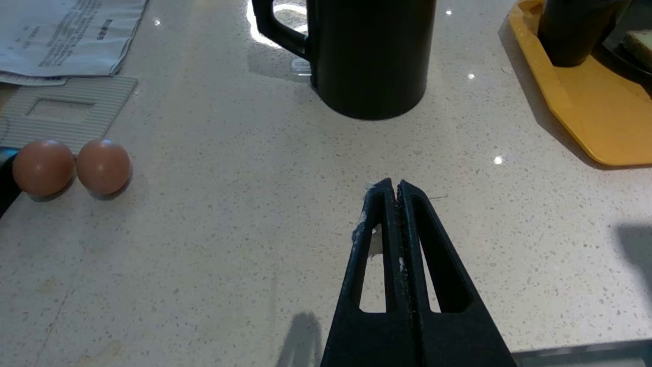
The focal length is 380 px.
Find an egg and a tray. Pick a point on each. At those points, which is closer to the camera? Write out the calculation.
Egg: at (43, 162), depth ~ 35.9 cm
Tray: at (636, 123), depth ~ 43.5 cm
Depths: 35.9 < 43.5
Closer: egg
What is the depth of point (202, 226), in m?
0.363
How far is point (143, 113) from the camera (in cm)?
43.9
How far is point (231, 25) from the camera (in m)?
0.524
